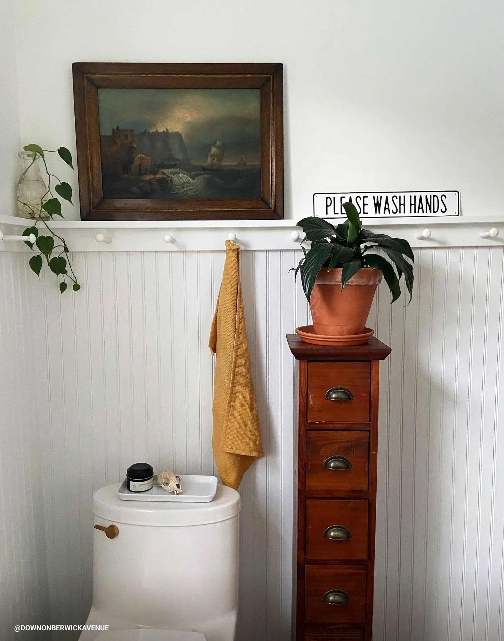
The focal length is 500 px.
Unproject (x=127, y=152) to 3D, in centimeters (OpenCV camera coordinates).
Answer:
(-36, -48, 143)

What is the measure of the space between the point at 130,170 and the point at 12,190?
326 millimetres

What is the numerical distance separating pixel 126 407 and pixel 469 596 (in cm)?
119

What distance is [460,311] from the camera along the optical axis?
1459 mm

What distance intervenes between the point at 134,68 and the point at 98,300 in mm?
659

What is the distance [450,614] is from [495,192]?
4.17ft

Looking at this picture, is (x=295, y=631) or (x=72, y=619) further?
(x=72, y=619)

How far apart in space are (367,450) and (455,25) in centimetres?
120

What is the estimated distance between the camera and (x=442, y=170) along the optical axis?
1440mm

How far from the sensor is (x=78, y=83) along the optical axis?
1395mm

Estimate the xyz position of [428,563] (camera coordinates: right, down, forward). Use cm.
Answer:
(54, 74, 152)

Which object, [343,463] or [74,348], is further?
[74,348]

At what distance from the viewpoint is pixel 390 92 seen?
142 centimetres

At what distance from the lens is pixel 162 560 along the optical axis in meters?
1.26

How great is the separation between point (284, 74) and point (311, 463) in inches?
41.8

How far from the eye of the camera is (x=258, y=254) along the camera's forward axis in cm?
145

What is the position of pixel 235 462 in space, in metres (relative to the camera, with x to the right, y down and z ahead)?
(-0.05, 0.41, 1.43)

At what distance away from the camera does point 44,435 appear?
4.96 feet

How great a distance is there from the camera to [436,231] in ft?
4.67

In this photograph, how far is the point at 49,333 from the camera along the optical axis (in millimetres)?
1482

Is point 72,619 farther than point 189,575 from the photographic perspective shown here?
Yes
